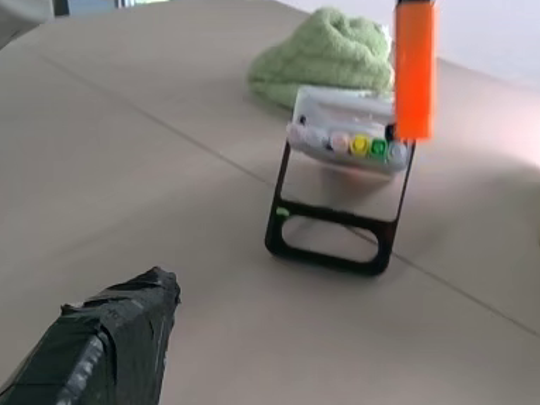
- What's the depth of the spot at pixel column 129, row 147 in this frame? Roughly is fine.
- roughly 0.47 m
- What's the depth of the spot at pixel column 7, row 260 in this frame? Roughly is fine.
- roughly 0.34 m
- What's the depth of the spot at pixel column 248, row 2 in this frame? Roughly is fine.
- roughly 0.90 m
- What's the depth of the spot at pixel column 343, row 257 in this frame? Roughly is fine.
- roughly 0.35 m
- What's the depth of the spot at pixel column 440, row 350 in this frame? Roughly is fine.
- roughly 0.30 m
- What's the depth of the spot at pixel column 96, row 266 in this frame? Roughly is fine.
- roughly 0.34 m
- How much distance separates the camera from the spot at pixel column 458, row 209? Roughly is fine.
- roughly 0.43 m
